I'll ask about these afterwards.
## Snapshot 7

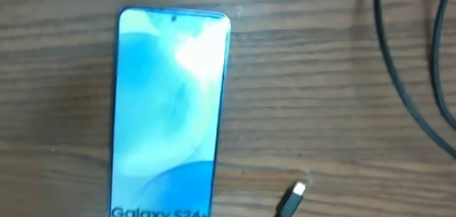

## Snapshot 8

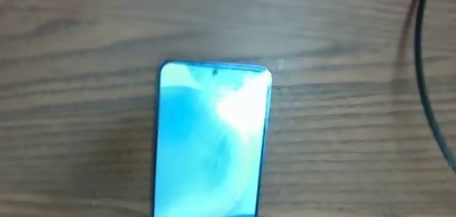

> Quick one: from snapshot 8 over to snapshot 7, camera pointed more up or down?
Down
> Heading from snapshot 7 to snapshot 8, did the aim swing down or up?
Up
